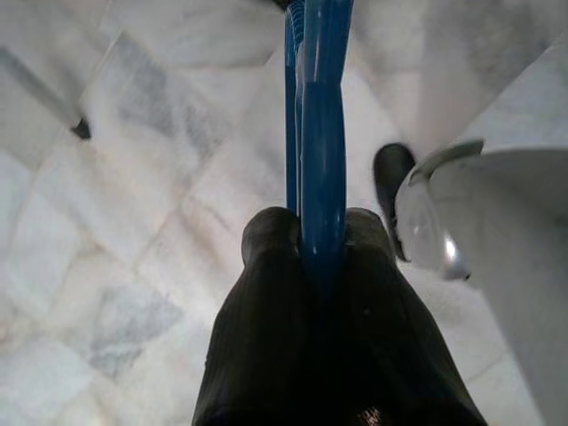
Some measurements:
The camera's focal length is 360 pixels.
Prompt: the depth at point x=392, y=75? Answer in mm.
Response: 543

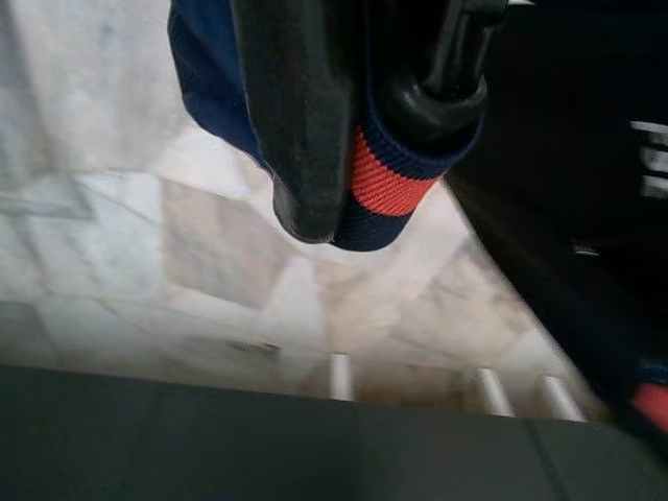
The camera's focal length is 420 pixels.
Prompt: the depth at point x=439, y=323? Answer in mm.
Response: 987

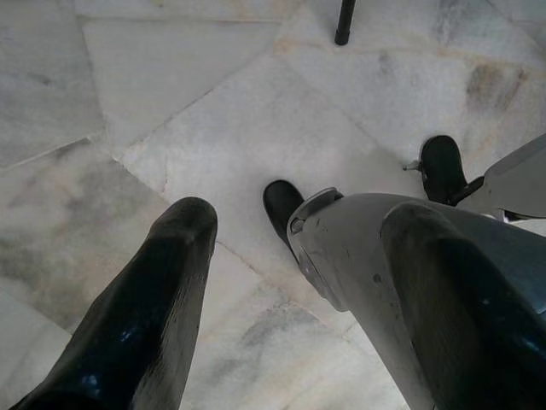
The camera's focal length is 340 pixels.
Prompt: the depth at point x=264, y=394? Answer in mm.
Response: 641

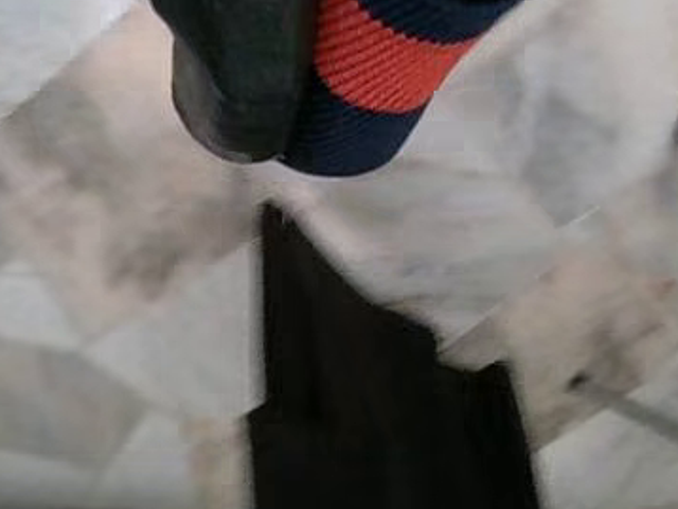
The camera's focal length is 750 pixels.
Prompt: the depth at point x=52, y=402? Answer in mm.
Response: 1073

